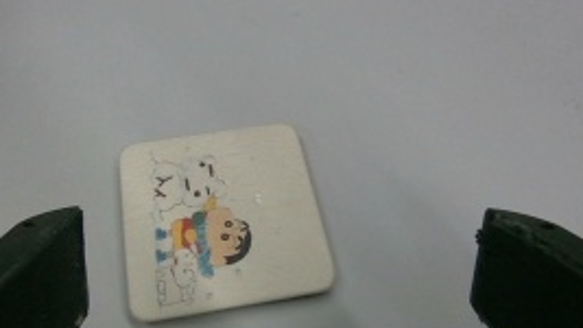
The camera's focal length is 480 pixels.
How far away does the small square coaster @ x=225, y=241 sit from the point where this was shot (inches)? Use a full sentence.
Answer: Relative to the camera, the small square coaster @ x=225, y=241 sits at a depth of 5.3 inches.
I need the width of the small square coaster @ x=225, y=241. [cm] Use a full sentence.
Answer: The small square coaster @ x=225, y=241 has a width of 5.7 centimetres.
